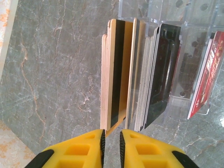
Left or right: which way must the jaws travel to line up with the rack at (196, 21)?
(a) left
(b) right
b
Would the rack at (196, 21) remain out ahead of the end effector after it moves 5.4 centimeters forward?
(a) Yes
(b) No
a
